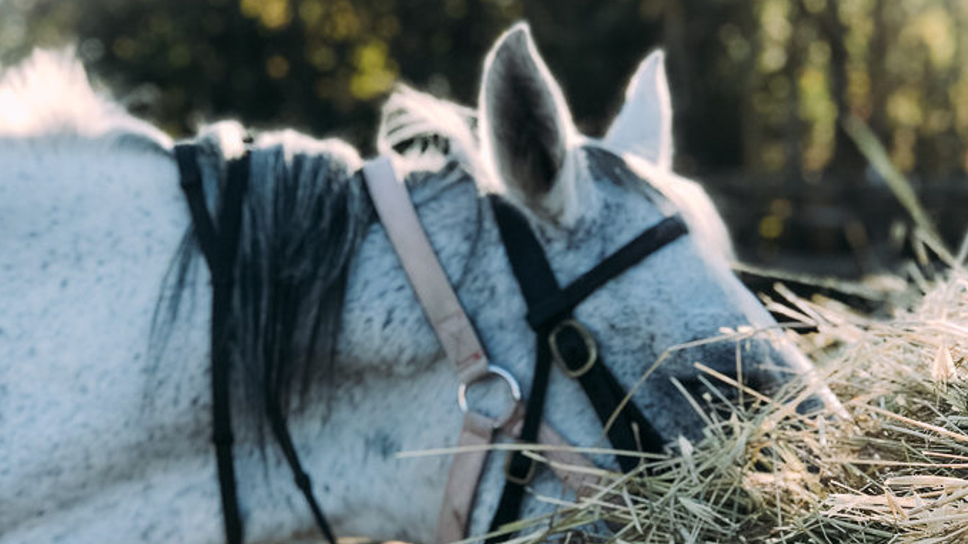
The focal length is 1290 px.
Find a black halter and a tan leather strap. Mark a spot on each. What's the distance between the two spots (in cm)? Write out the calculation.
Black halter: pixel (570, 347), depth ≈ 144.9 cm
Tan leather strap: pixel (457, 354), depth ≈ 144.2 cm
Difference in the image plane ≈ 12.7 cm
Depth difference = 144.9 − 144.2 = 0.7 cm
Total distance = √(difference in the image plane² + depth difference²) = √(12.7² + 0.7²) = 12.7 cm
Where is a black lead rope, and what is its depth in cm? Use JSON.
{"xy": [271, 410], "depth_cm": 144.7}
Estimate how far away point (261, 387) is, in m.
1.440
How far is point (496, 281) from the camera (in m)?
1.467
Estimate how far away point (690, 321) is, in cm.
144.2
